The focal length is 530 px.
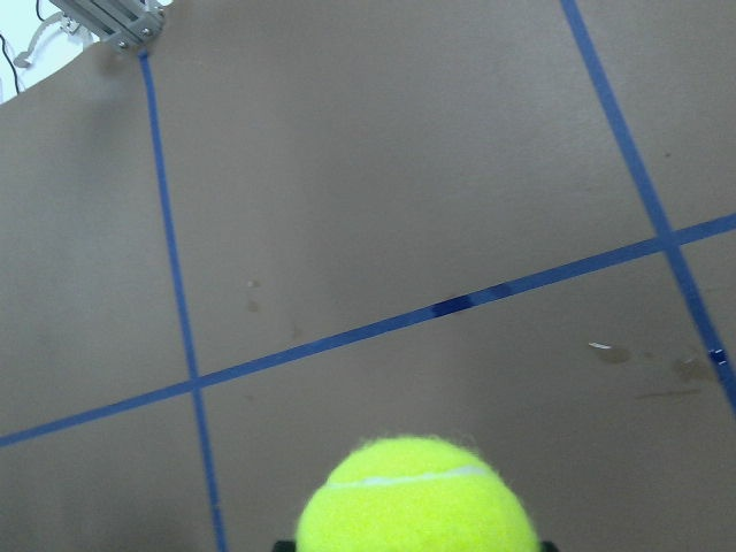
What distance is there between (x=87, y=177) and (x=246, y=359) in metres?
0.295

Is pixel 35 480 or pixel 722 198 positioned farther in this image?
pixel 35 480

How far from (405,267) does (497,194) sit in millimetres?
91

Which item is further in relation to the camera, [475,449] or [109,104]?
[109,104]

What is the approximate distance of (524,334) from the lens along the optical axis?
383mm

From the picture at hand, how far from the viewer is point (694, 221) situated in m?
0.354

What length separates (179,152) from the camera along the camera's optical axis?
0.539 meters

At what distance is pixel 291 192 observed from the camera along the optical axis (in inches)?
18.88

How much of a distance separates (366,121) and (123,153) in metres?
0.282

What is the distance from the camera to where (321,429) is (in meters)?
0.429

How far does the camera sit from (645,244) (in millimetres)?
363

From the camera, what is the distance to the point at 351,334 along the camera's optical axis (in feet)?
1.423

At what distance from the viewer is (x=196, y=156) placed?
0.529 metres

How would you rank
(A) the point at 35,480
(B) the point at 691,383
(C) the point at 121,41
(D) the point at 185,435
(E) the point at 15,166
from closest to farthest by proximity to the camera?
(B) the point at 691,383
(D) the point at 185,435
(A) the point at 35,480
(C) the point at 121,41
(E) the point at 15,166

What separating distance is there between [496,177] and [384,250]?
10.5 cm

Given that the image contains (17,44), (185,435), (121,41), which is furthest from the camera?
(17,44)

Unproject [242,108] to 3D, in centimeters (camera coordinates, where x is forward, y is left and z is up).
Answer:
(51.8, 12.3, 16.1)

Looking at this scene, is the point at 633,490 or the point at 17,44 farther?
the point at 17,44

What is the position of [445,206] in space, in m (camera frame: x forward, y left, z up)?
(0.422, -0.062, 0.054)

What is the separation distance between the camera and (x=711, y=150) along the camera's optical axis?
357 millimetres

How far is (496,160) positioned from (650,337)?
16.9 cm

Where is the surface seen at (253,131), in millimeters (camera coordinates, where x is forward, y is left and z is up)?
(507, 110, 136)

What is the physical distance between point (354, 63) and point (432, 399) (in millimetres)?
301
